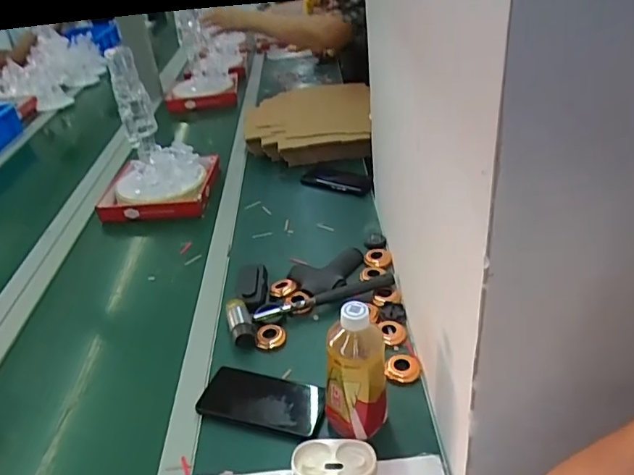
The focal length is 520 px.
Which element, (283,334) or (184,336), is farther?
(184,336)

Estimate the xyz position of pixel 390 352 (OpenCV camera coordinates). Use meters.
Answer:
(0.105, 0.165, 0.750)

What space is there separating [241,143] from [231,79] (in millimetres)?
565

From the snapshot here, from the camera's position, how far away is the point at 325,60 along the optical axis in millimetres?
2062

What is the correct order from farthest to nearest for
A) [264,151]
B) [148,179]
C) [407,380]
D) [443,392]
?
[264,151]
[148,179]
[407,380]
[443,392]

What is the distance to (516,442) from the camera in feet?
1.529

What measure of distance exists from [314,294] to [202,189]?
17.59 inches

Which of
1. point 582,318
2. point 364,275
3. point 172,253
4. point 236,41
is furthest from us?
point 236,41

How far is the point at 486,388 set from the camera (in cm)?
45.1

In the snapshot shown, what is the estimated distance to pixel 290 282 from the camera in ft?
2.861

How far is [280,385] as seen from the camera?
0.713 meters

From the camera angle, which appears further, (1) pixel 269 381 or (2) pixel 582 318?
(1) pixel 269 381

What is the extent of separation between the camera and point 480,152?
336 mm

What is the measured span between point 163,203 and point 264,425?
638 mm

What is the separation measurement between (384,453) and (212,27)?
62.14 inches

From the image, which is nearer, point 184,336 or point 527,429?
point 527,429

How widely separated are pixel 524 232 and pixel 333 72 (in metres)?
1.867

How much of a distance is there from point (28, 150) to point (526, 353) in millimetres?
1771

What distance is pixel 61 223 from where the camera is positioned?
3.688 feet

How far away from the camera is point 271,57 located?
6.982ft

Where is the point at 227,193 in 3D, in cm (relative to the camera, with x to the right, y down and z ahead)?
(-20.6, -10.1, 120.1)

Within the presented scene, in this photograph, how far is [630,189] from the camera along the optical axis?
1.152 feet

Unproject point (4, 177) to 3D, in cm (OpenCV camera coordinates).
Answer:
(-94.8, -18.4, 158.8)
